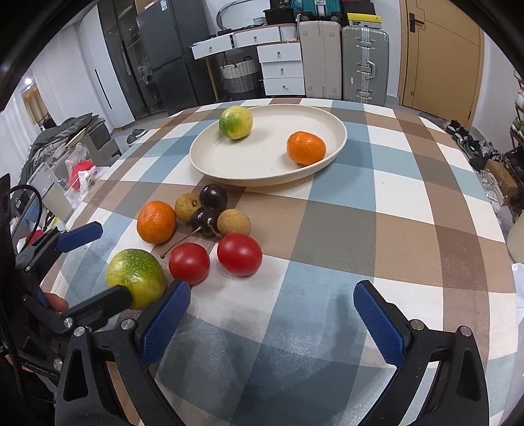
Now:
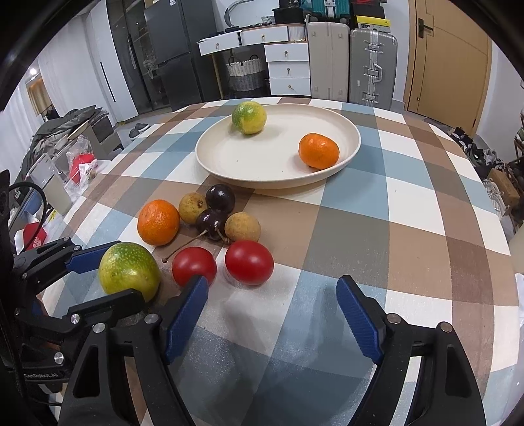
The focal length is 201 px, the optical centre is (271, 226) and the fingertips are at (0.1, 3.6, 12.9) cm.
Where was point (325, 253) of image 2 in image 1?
[312, 244]
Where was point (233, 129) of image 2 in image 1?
[221, 134]
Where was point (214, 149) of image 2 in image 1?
[207, 152]
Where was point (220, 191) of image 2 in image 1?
[212, 190]
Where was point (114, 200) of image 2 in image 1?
[114, 204]
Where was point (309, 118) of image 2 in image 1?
[297, 117]
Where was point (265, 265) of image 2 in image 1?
[254, 256]
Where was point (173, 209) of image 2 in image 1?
[169, 209]
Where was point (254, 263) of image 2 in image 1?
[244, 255]
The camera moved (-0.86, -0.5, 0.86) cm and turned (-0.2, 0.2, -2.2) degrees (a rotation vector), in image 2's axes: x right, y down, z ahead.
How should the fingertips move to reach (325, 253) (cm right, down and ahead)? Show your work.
Same point in image 1: (312, 244)
Lens distortion: too large to triangulate
Depth by eye ≈ 13.6 cm
Right of the camera = (x − centre x) × depth ÷ focal length = (325 − 271) × 13.6 ÷ 201 = 3.7 cm
Down from the camera = (y − centre y) × depth ÷ focal length = (253 − 226) × 13.6 ÷ 201 = 1.8 cm
From the fingertips = (right, down, depth) − fingertips = (3.7, 1.8, 13.6) − (0.1, 3.6, 12.9) = (3.6, -1.8, 0.7) cm
Is that point where the fingertips would close? maybe
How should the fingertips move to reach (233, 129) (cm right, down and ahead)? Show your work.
Same point in image 1: (221, 134)
Lens distortion: too large to triangulate
Depth by eye ≈ 24.8 cm
Right of the camera ≈ -5.1 cm
Down from the camera ≈ -13.3 cm
From the fingertips = (right, down, depth) − fingertips = (-5.1, -13.3, 24.8) − (0.1, 3.6, 12.9) = (-5.2, -16.9, 11.9) cm
Is that point where the fingertips would close? no
